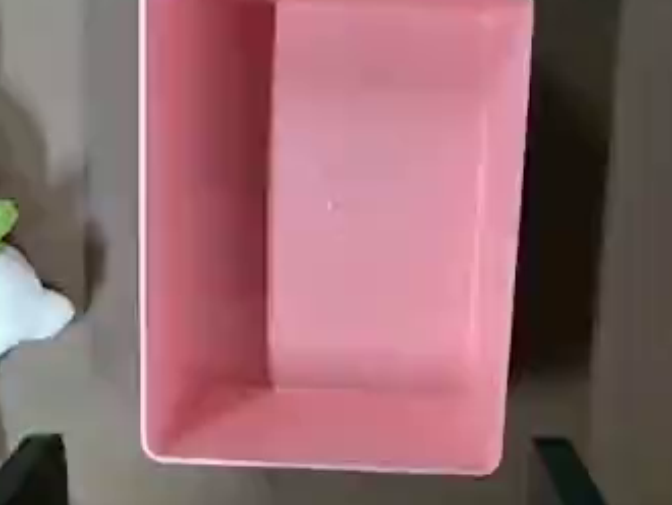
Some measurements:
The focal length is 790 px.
### how far do I still have to push forward to be even with the pink box at (332,123)
The along-axis distance from the fingertips to the pink box at (332,123) works out to 435 millimetres.

### wrist camera: gripper needs up or down to point at the pink box at (332,123)?
In the wrist camera image, pointing straight at the pink box at (332,123) requires the gripper to move up.

